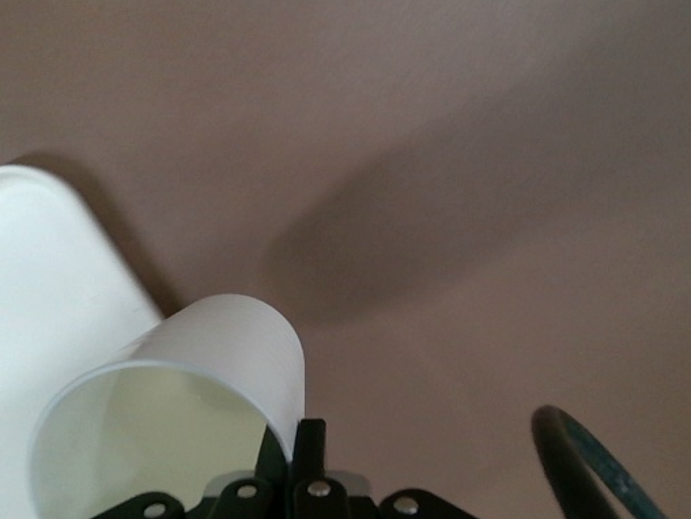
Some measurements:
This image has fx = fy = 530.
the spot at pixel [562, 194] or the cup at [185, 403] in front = the cup at [185, 403]
